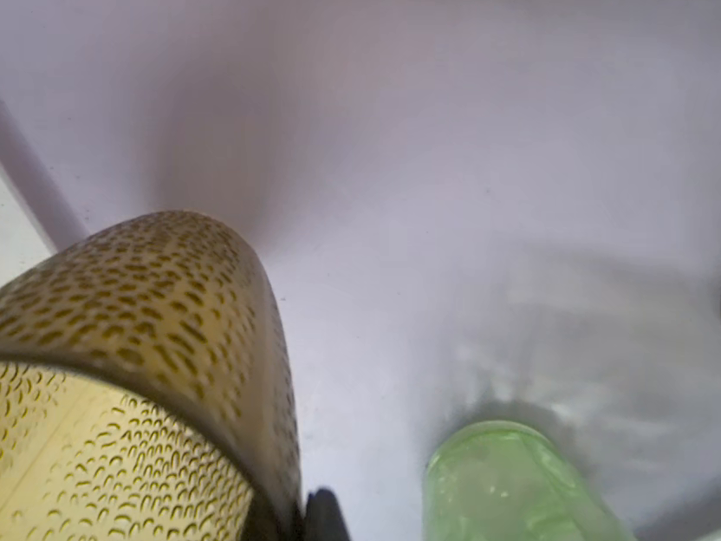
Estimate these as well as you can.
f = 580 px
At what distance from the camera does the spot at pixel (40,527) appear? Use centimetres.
12.2cm
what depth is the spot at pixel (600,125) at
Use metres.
0.196m
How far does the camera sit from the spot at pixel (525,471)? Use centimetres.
20.1cm
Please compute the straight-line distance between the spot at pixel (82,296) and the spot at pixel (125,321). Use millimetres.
9mm
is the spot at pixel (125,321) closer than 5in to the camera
Yep
